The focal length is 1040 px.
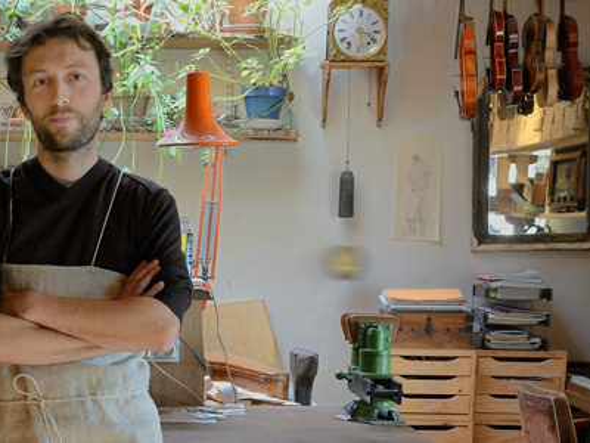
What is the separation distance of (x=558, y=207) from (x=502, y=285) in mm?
712

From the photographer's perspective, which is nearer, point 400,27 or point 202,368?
point 202,368

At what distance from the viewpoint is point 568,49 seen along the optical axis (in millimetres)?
5391

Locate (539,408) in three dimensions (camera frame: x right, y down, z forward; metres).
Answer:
(0.91, 0.71, 4.21)

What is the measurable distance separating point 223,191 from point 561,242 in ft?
6.58

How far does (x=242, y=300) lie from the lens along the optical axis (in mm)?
6491

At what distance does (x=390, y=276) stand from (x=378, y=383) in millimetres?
3155

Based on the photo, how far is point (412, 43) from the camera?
6.48 metres

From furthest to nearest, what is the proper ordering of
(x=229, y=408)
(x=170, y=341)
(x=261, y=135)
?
(x=261, y=135) → (x=229, y=408) → (x=170, y=341)

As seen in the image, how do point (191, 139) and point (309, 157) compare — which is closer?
point (191, 139)

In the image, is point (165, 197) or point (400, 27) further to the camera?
point (400, 27)

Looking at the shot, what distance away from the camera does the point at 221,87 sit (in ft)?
20.9

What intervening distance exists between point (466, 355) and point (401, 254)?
0.85 meters

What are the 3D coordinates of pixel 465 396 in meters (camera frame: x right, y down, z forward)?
(0.91, 0.96, 5.98)

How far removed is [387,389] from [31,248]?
177 centimetres

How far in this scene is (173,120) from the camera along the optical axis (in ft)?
19.2

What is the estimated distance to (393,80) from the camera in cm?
652

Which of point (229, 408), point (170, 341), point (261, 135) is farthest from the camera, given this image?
point (261, 135)

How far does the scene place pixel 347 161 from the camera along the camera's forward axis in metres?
6.50

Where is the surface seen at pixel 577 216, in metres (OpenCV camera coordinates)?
(1.63, -0.03, 6.56)

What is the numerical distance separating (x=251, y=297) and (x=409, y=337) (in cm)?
105

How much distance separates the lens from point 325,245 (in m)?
6.54

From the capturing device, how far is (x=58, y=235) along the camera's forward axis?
1.91 meters
